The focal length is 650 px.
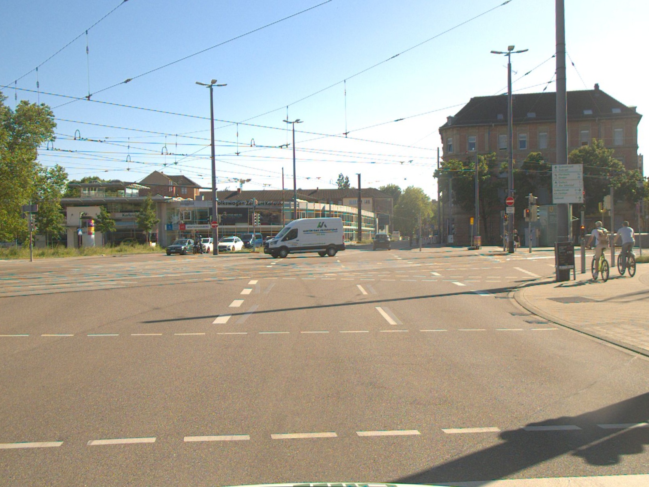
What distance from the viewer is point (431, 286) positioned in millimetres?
20224

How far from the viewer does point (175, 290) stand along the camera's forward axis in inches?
731

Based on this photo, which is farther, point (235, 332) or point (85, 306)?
point (85, 306)

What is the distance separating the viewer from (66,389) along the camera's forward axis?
22.1 ft

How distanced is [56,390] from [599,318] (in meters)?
10.1

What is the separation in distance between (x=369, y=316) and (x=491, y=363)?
5033mm

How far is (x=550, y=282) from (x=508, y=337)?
1146 cm

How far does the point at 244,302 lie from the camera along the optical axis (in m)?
15.8

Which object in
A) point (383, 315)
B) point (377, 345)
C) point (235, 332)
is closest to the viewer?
point (377, 345)

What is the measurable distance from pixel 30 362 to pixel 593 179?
267 ft

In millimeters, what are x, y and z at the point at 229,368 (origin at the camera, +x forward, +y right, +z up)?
(7812, -1139, -1426)

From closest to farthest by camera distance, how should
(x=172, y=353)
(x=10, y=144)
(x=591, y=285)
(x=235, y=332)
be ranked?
1. (x=172, y=353)
2. (x=235, y=332)
3. (x=591, y=285)
4. (x=10, y=144)

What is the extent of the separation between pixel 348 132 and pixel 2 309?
17.6 metres

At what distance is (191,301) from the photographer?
16.0m

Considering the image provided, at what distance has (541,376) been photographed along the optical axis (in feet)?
24.7

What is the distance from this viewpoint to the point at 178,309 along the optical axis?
47.1 ft

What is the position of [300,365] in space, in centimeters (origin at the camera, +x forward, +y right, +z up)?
(804, -30, -142)

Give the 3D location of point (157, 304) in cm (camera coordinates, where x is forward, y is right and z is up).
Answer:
(1517, -388, -137)

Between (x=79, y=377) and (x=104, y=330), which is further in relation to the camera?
(x=104, y=330)

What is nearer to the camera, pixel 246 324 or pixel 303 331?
pixel 303 331

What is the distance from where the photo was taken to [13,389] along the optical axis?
662cm

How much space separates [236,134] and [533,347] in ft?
84.1

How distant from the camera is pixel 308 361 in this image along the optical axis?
27.4 ft
